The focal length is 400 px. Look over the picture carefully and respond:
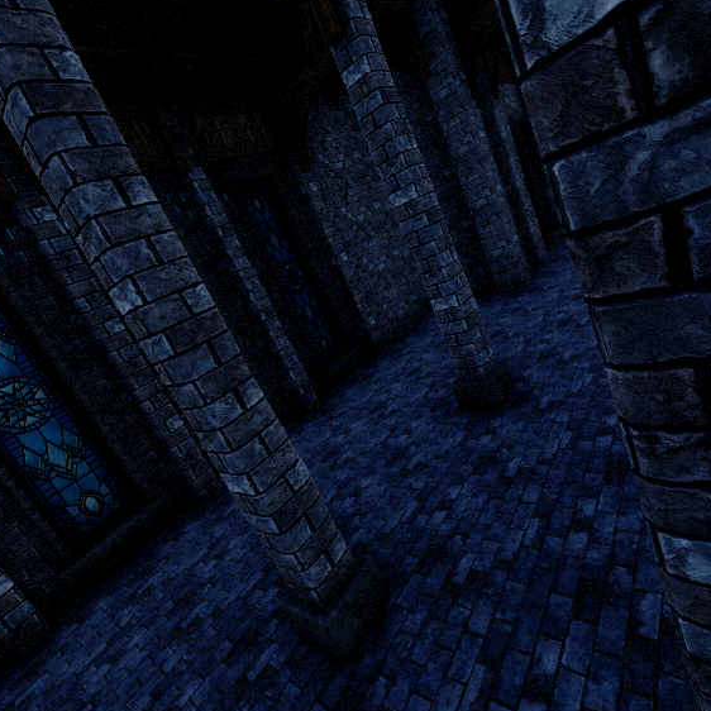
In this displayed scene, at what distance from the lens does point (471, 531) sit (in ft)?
13.9

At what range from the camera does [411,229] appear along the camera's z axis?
5.77 m

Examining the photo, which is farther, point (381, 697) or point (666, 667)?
point (381, 697)

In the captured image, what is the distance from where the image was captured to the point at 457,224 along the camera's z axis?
12350mm

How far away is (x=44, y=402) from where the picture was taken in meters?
6.61

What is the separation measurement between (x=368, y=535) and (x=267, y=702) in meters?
1.84

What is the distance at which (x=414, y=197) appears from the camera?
5.54m

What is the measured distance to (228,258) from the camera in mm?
8759

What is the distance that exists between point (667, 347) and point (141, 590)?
7.10m

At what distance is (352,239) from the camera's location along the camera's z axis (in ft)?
38.0

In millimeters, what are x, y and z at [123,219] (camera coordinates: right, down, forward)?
(-1536, -906, 2746)

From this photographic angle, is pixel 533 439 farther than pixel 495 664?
Yes

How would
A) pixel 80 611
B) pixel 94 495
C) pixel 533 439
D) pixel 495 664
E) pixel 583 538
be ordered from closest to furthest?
1. pixel 495 664
2. pixel 583 538
3. pixel 533 439
4. pixel 80 611
5. pixel 94 495

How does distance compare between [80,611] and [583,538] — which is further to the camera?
[80,611]

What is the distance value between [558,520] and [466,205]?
10.2 metres

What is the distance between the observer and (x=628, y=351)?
3.63 feet

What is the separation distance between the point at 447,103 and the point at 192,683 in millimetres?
12635

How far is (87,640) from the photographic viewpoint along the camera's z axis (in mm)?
5379

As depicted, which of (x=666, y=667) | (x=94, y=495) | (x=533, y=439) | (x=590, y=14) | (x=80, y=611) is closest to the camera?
(x=590, y=14)

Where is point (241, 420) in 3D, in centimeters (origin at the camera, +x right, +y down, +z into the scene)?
(-87, 50, 314)

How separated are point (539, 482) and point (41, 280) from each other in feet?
25.5

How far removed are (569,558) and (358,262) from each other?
9476 millimetres

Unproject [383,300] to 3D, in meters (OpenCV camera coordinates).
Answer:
(0.89, -1.68, 12.24)
